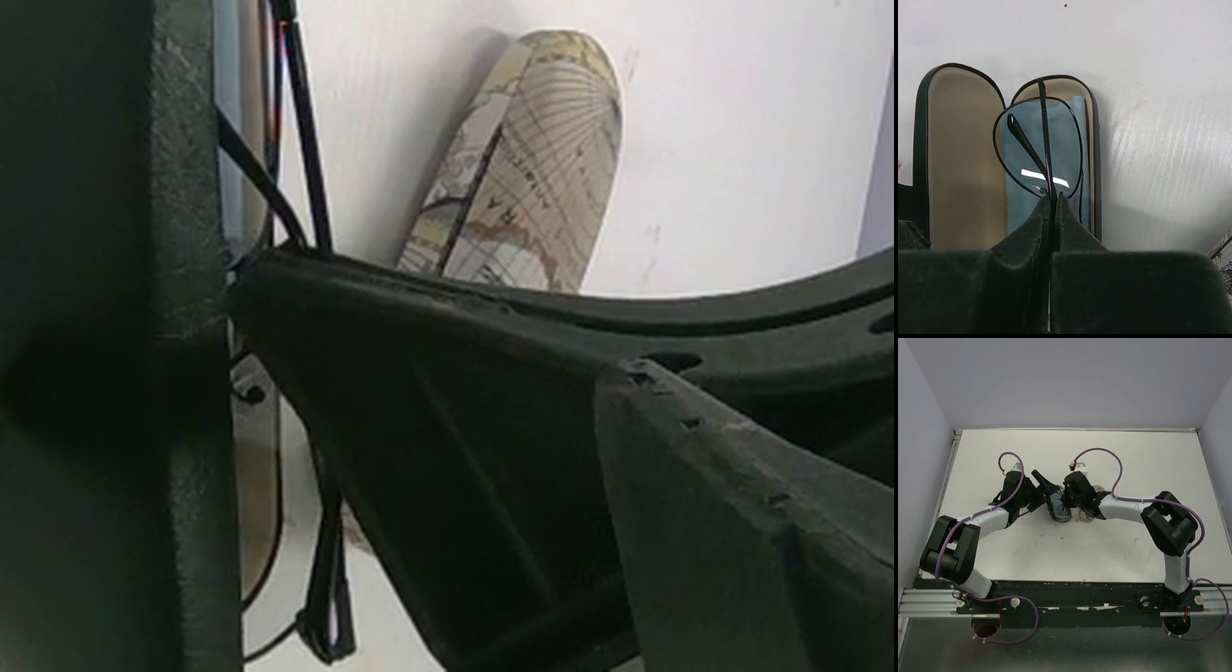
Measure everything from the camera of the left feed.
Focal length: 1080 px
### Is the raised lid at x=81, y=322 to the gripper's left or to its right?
Left.

